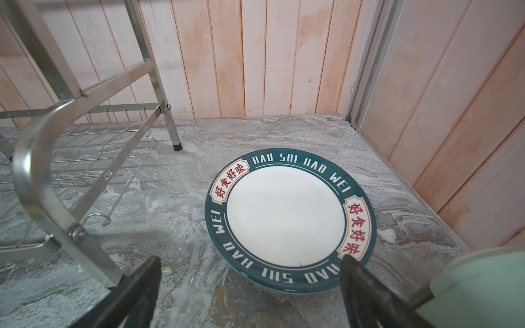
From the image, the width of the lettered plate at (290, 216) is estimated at 19 centimetres.
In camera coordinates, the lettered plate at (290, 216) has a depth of 23 centimetres.
